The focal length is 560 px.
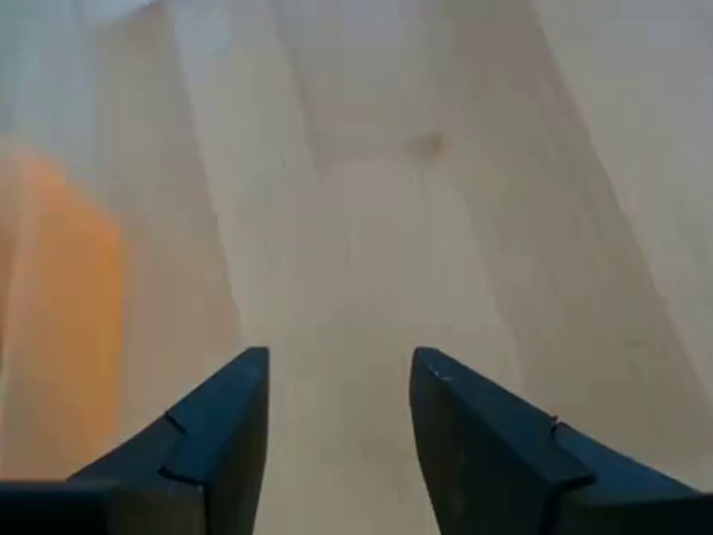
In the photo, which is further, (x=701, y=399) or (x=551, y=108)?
(x=551, y=108)

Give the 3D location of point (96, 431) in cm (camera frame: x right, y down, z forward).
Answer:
(-10.2, 6.4, 20.7)

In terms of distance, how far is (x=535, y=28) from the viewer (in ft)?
0.68

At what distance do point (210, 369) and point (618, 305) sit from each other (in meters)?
0.14

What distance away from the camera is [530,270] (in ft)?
0.63

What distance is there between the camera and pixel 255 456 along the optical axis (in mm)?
83

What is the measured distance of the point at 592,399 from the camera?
0.18m

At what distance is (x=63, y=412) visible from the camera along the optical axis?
194 mm

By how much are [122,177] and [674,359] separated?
21.0 cm

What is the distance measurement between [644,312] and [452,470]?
122mm

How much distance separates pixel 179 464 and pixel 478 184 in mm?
160

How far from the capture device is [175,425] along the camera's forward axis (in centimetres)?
7.0

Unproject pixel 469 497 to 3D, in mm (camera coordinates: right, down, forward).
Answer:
(16, 32, 80)

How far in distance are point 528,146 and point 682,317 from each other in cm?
7.2

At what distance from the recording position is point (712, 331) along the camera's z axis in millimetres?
178

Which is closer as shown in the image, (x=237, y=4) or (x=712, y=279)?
(x=712, y=279)

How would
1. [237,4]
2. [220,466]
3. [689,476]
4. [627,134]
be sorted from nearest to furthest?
[220,466]
[689,476]
[627,134]
[237,4]

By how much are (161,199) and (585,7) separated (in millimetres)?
170

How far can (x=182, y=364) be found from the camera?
20.6cm

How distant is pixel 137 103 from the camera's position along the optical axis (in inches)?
9.17

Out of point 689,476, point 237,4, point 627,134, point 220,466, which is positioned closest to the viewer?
point 220,466

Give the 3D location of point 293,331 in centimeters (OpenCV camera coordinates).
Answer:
(-2.3, 2.3, 20.1)

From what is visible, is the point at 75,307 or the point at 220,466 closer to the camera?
the point at 220,466
